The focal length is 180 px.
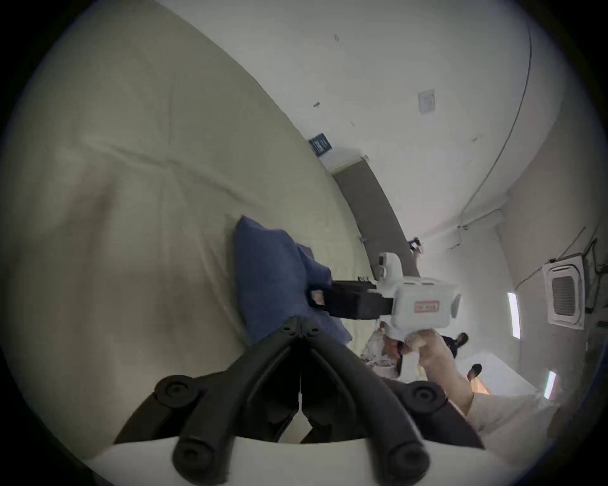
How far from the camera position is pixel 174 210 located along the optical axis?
0.122m

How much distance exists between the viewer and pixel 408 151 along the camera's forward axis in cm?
133.5

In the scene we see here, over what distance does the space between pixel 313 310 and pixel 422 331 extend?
0.527 feet

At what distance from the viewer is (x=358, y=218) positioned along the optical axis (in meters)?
1.154

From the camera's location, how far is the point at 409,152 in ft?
4.479

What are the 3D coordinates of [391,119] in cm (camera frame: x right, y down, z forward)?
(63.4, -90.6, 99.7)

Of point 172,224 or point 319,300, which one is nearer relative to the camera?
point 172,224

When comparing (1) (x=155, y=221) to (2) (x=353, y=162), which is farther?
(2) (x=353, y=162)

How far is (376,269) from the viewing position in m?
1.015

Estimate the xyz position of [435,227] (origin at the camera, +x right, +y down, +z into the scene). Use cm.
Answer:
(376.2, -45.4, 423.6)

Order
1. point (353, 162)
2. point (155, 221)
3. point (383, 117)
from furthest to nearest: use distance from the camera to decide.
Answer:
point (353, 162)
point (383, 117)
point (155, 221)

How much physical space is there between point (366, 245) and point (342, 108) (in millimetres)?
887

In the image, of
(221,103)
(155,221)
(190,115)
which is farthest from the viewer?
(221,103)

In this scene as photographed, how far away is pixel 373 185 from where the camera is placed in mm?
1175

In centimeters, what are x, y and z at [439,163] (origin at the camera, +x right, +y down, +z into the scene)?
(155.1, -92.7, 155.0)

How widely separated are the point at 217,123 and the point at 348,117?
1.071 metres

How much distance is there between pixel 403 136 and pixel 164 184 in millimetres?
1648

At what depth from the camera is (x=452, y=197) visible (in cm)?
251.6

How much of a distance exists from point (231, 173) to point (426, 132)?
5.630 feet

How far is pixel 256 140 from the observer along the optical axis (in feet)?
1.056

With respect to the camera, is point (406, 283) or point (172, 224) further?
point (406, 283)

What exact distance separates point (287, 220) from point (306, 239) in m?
0.068

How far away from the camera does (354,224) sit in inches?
42.14
